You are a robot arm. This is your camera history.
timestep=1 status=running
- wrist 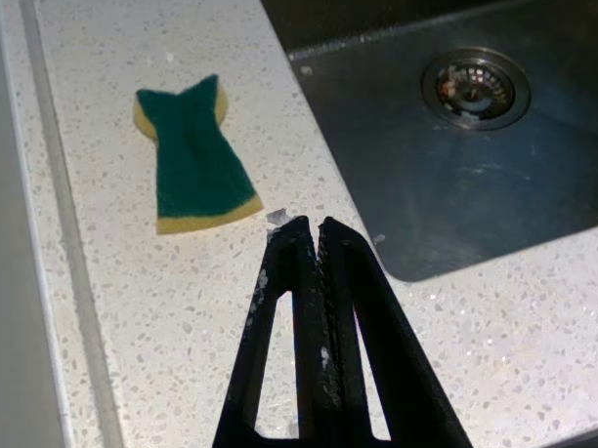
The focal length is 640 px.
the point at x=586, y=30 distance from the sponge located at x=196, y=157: 59.5 centimeters
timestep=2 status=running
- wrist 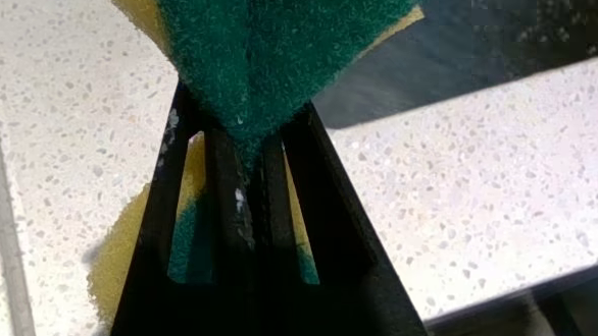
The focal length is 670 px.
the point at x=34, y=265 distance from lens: 28.6 centimeters
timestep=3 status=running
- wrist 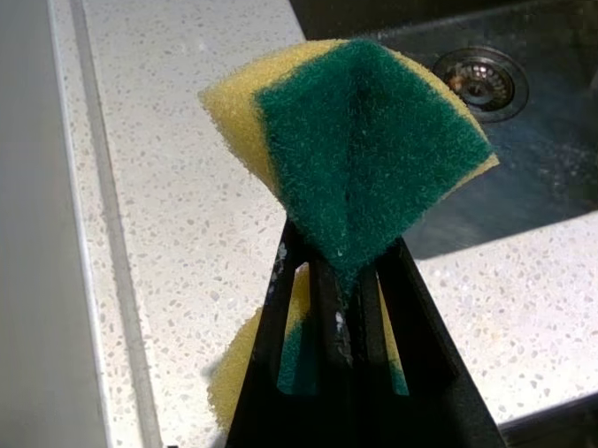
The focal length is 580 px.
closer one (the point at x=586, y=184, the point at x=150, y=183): the point at x=150, y=183
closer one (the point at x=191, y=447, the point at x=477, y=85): the point at x=191, y=447
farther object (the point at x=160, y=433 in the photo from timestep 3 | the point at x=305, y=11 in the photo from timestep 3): the point at x=305, y=11 in the photo from timestep 3
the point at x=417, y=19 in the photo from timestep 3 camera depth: 74.7 centimeters
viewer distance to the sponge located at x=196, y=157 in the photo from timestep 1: 36.3 centimeters
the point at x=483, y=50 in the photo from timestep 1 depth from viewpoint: 75.6 centimeters
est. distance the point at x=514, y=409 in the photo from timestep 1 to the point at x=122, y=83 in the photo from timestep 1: 29.2 centimeters
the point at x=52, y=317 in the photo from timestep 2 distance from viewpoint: 28.0 centimeters
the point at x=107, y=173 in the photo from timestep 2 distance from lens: 30.8 centimeters
